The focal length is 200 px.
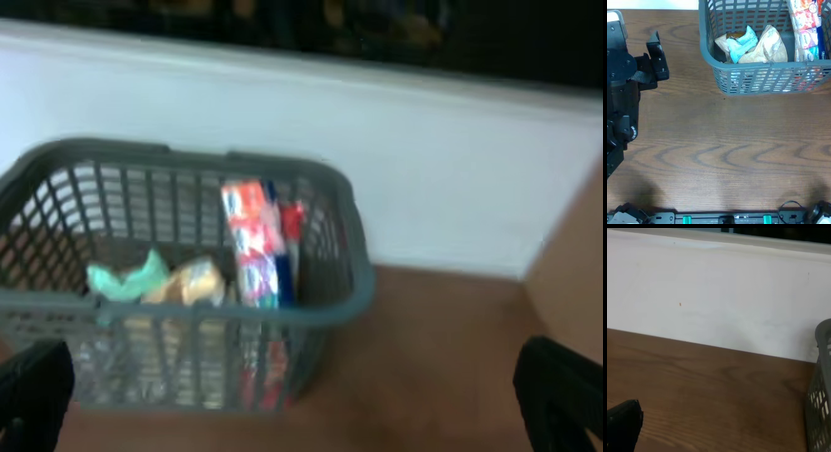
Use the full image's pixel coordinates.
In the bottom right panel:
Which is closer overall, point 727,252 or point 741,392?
point 727,252

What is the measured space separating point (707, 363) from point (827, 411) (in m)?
0.432

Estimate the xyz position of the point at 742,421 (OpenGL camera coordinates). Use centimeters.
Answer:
(6.5, -22.3, -55.0)

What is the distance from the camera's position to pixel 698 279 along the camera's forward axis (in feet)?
1.883

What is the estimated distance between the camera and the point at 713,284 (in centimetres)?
57.4

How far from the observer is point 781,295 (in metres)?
0.540

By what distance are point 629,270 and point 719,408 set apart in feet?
1.574

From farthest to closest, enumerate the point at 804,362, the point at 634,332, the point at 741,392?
the point at 634,332, the point at 804,362, the point at 741,392

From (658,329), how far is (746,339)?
326 millimetres

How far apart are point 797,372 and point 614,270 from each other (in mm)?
655

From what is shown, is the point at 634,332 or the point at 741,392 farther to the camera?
the point at 634,332

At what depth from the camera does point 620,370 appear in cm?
68.9

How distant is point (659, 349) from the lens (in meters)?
0.749

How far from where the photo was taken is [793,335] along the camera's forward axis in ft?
2.054

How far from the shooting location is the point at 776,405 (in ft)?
1.897

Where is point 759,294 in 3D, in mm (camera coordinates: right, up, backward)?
(112, 126, -556)

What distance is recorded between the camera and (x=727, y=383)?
25.09 inches

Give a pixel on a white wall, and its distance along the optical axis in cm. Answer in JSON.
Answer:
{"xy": [724, 296], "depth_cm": 59.0}
